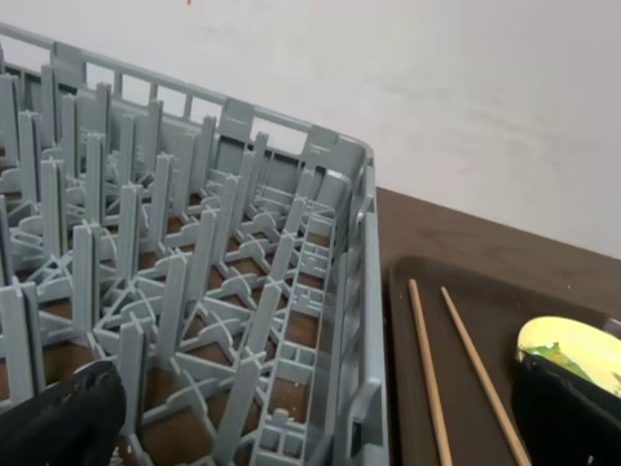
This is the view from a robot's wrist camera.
the chopsticks located at <483, 377> sideways distance from gripper: Right 14.0 centimeters.
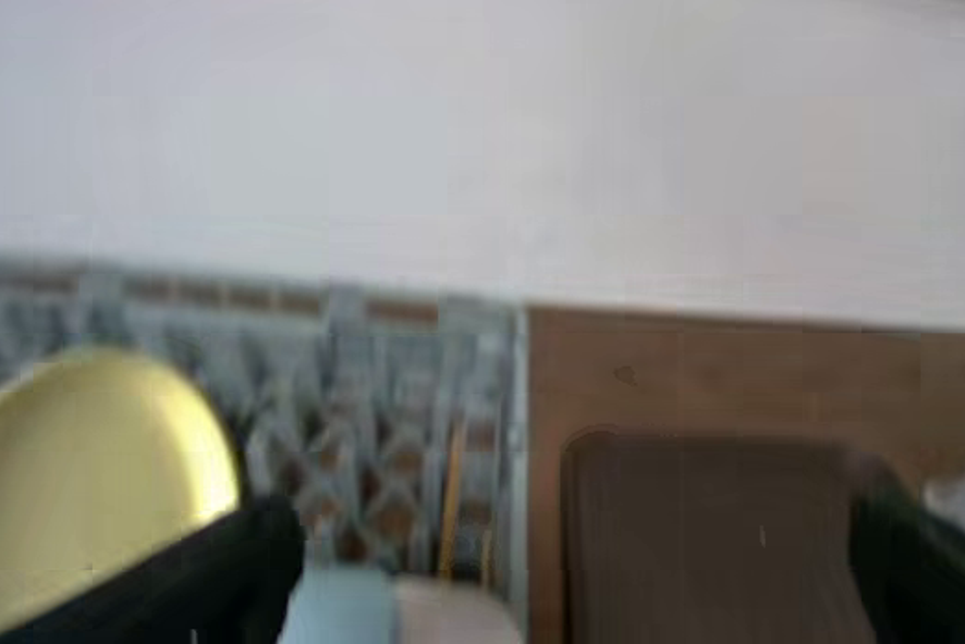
the light-blue bowl located at <344, 606> sideways distance from gripper: Left 10.1 centimeters.
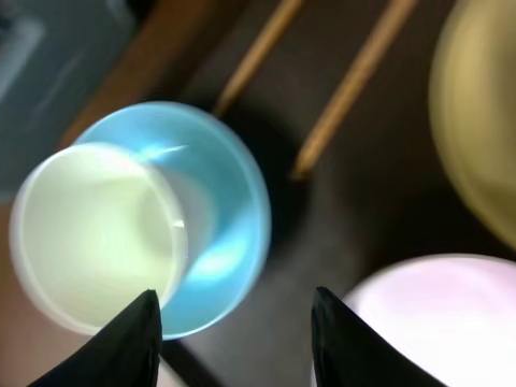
the glossy light-blue bowl located at <216, 219> sideways distance from gripper: Left 0.8 centimeters.
